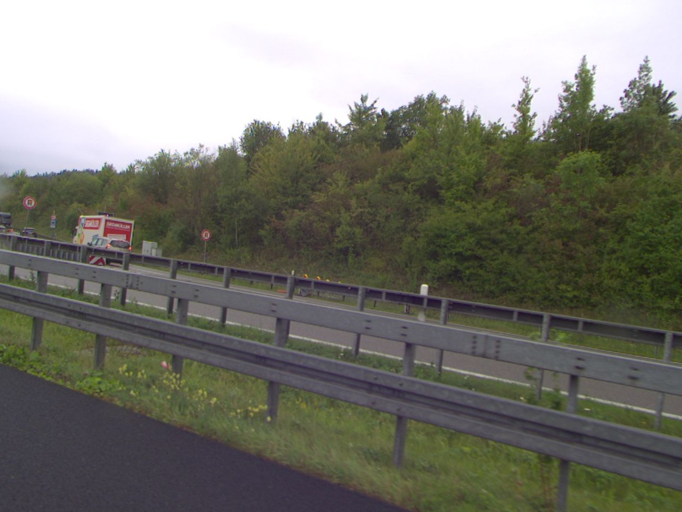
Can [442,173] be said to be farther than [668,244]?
Yes

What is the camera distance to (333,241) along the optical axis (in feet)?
120

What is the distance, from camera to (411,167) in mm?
38709

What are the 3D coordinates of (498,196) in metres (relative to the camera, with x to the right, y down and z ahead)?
(8.28, -3.03, 29.85)

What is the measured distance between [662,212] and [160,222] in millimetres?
47137

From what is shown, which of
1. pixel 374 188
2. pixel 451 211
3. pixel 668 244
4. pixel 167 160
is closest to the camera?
pixel 668 244

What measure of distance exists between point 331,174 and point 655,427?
3743 centimetres

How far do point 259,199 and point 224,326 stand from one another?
33.5 meters

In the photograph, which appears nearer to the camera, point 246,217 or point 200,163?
point 246,217

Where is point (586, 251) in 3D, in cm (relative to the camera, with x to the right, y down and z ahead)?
(1099, -18, 2545)

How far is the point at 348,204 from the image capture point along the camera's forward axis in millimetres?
37113

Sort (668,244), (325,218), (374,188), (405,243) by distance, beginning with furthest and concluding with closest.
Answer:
(325,218) → (374,188) → (405,243) → (668,244)

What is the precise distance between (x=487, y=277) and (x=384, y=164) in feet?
50.9

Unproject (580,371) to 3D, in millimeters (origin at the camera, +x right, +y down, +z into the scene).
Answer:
(1688, 786, 3987)

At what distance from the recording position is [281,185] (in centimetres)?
4445

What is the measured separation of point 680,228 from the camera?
2364cm

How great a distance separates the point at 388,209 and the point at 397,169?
4958mm

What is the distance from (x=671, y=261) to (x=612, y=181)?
7.96 metres

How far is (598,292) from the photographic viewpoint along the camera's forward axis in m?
25.3

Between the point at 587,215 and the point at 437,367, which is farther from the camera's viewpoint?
the point at 587,215

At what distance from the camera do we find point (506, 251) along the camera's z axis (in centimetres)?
2821

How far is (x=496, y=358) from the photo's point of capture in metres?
4.25

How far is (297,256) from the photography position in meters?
39.0
